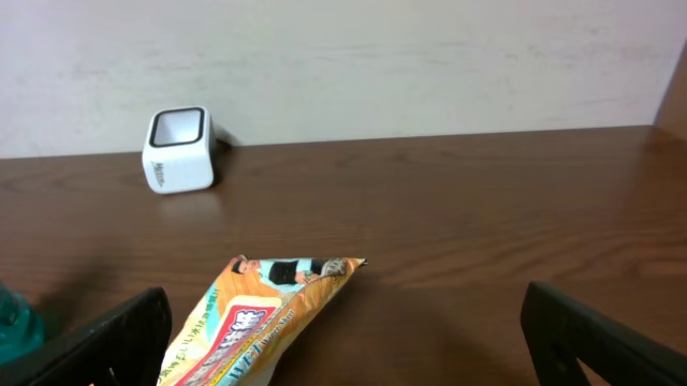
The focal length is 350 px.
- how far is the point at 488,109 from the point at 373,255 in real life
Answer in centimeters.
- ~37.6 centimeters
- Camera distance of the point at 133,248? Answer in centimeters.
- Depth: 38.7 centimeters.
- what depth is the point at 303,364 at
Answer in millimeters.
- Close to 253 millimeters.
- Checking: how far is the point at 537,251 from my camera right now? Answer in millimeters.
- The camera is 339 millimeters from the point at 537,251.
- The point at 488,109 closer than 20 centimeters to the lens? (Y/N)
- N
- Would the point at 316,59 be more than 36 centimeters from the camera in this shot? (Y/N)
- Y
